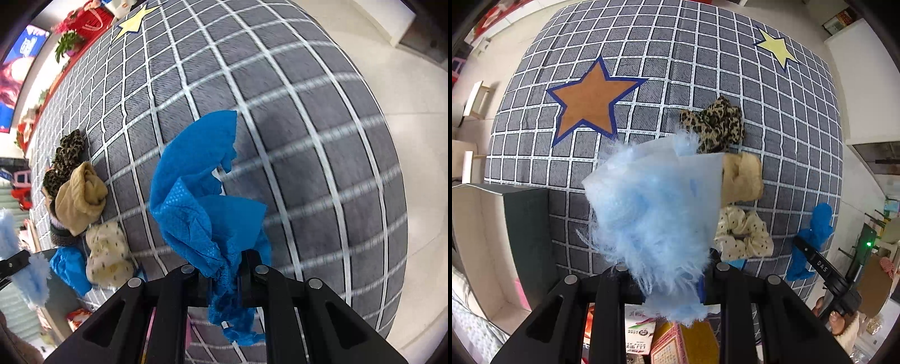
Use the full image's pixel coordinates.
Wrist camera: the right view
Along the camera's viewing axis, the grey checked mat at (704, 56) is 21.3 cm out.
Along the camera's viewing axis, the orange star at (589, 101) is 20.3 cm out.
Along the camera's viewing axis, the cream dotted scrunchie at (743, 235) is 21.9 cm out.
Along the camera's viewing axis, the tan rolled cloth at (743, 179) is 19.1 cm out.
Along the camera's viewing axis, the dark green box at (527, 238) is 15.2 cm out.
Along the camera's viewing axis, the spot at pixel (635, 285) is 7.3 cm out.
